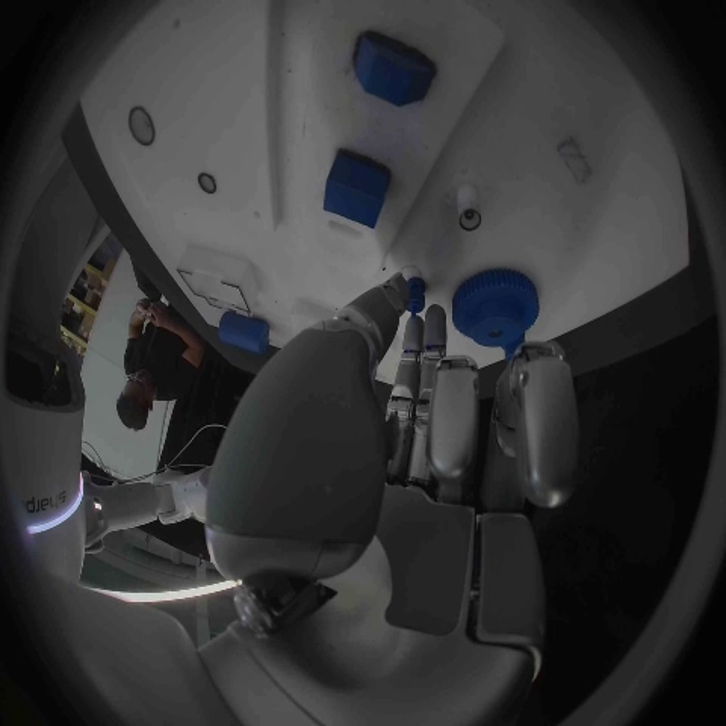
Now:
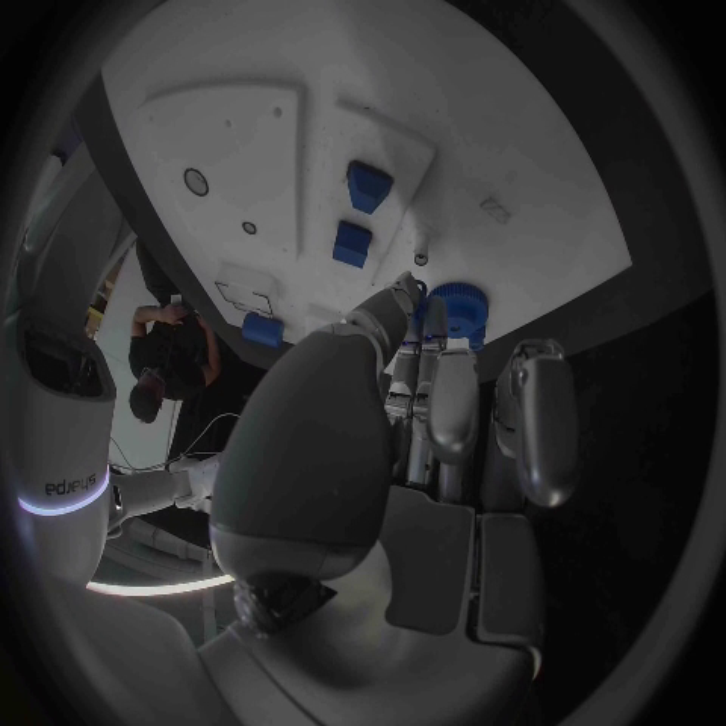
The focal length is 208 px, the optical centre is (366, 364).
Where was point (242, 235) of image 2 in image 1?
[200, 196]
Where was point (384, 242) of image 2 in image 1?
[410, 192]
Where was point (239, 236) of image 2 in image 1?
[197, 199]
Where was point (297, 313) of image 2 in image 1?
[282, 311]
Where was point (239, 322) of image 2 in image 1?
[216, 321]
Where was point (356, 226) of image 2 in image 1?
[365, 158]
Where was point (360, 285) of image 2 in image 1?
[367, 266]
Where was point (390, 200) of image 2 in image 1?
[428, 109]
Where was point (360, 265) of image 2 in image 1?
[371, 226]
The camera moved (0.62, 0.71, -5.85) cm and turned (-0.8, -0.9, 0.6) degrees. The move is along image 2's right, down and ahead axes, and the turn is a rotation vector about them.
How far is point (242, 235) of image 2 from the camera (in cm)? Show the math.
Match in image 1: (200, 196)
Lens distortion: too large to triangulate
Depth by eye ≈ 14.4 cm
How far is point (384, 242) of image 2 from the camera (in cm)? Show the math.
Match in image 1: (410, 192)
Lens distortion: too large to triangulate
Depth by eye ≈ 13.2 cm
